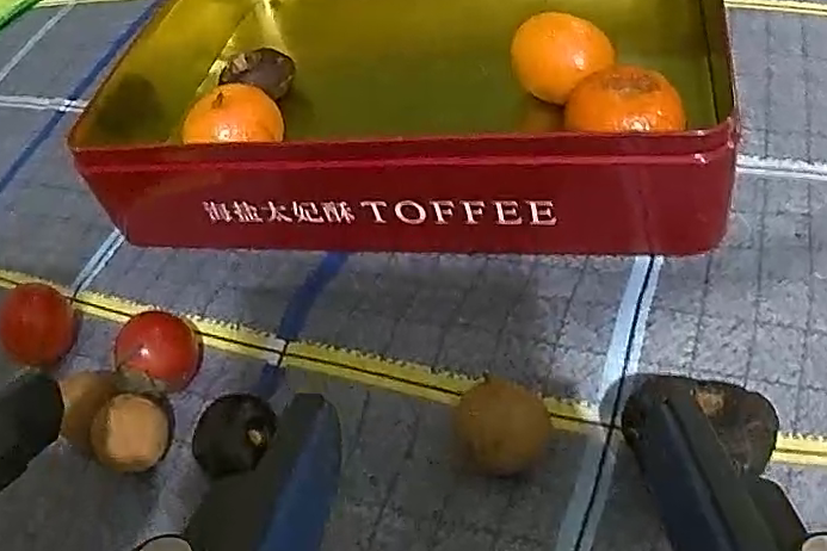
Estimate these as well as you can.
If a divider were set up midway between the brown fruit at column 500, row 423 and the wrinkled dark fruit at column 235, row 428, which compartment would the wrinkled dark fruit at column 235, row 428 end up in, from the camera's view: right or left? left
If the brown fruit at column 500, row 423 were moved slightly rightward in the frame, would it get farther from the wrinkled dark fruit at column 235, row 428 in the image? yes
